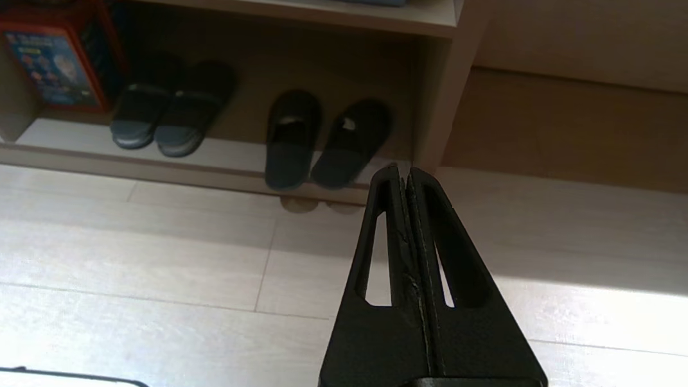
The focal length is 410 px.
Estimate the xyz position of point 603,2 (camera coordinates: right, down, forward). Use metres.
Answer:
(0.638, -0.472, 0.966)

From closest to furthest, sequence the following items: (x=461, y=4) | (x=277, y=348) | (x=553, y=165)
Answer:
(x=461, y=4) → (x=277, y=348) → (x=553, y=165)

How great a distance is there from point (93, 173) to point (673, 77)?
4.939 feet

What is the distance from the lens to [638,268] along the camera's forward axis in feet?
2.689

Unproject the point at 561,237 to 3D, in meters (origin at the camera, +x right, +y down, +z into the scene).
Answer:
(0.467, 0.095, 0.856)

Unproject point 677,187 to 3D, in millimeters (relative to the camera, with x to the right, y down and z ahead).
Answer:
(816, -16, 948)

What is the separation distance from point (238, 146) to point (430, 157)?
39.8cm

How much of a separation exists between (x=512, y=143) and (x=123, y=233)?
89.1 centimetres

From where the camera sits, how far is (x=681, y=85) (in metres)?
1.117

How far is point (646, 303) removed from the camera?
2.545 ft

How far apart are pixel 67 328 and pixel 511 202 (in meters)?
0.883

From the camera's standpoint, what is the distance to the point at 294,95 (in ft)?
3.020

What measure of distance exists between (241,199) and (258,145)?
119mm

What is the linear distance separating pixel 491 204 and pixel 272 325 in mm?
525

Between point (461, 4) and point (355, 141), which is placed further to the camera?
point (355, 141)

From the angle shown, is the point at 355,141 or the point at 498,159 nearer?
the point at 355,141

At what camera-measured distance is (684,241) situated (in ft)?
2.823

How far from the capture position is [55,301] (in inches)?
29.25

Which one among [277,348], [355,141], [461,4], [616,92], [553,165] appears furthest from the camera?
[616,92]

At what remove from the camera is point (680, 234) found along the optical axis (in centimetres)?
87.1

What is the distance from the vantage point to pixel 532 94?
110.8 cm

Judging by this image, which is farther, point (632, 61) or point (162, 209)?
point (632, 61)

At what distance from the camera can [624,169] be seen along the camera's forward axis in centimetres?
97.3
